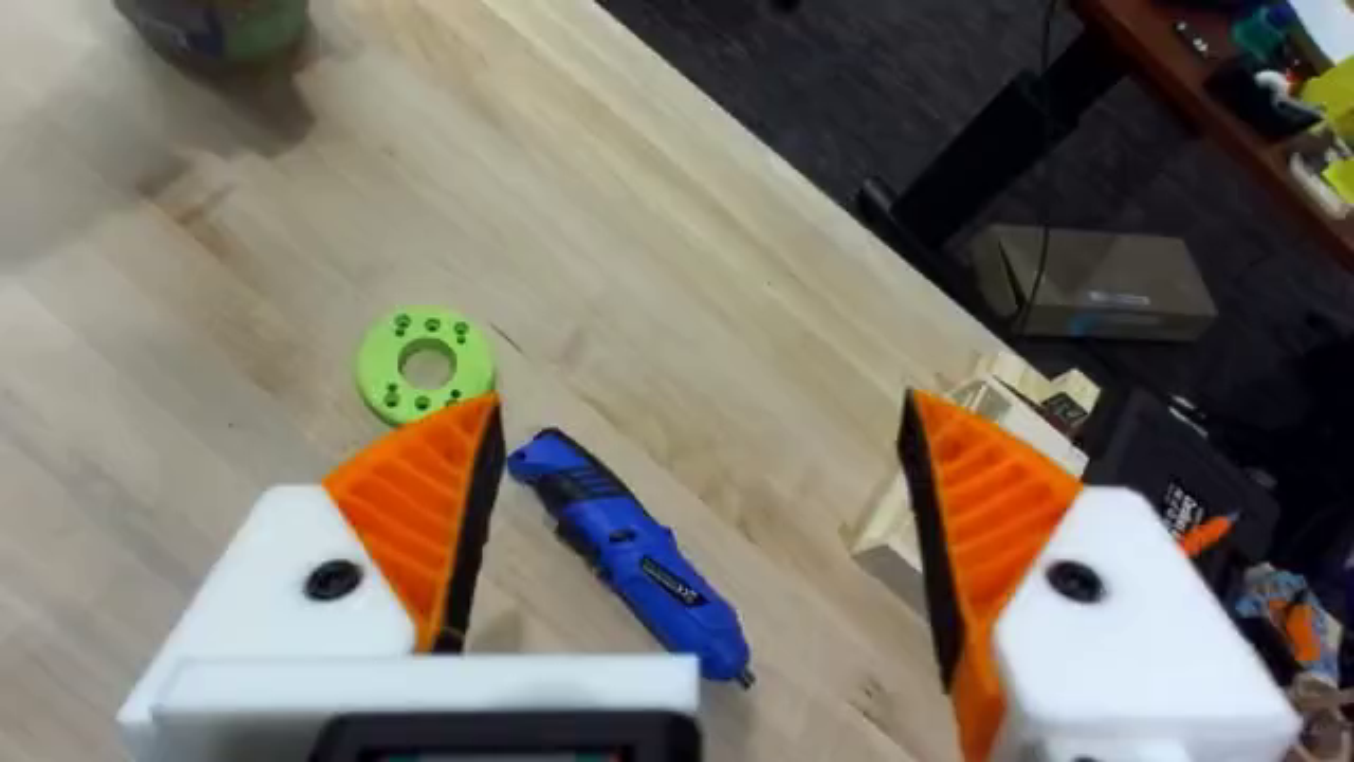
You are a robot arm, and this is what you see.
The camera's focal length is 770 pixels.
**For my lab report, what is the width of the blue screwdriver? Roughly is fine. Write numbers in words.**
Two inches

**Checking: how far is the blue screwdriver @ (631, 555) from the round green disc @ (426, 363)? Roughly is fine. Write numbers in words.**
Eight inches

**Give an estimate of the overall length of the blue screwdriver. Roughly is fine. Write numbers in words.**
Nine inches

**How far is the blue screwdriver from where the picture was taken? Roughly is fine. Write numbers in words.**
Nineteen inches

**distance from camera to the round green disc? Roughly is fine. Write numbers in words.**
Twenty-one inches

